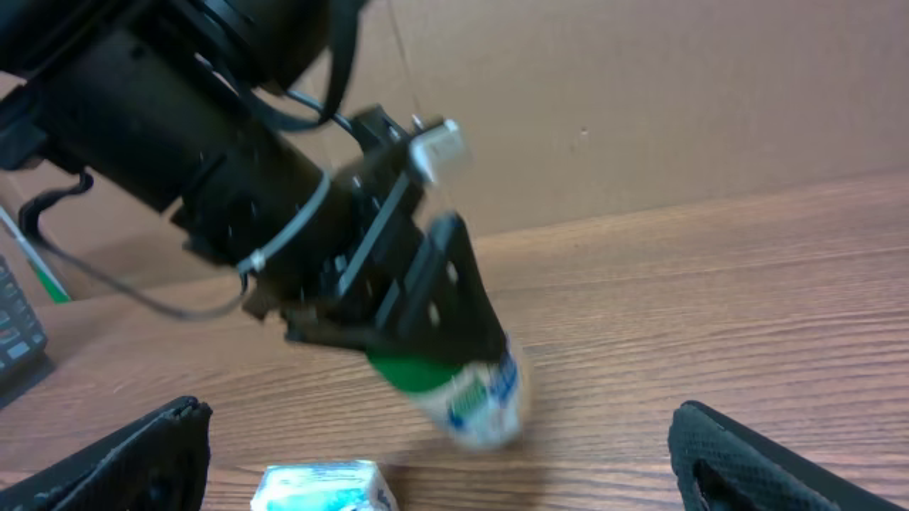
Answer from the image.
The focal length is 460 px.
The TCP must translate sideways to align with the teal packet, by 7.5cm to the left.
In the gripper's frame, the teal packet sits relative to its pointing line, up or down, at 15.8cm down.
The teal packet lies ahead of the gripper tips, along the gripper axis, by 10.9cm.
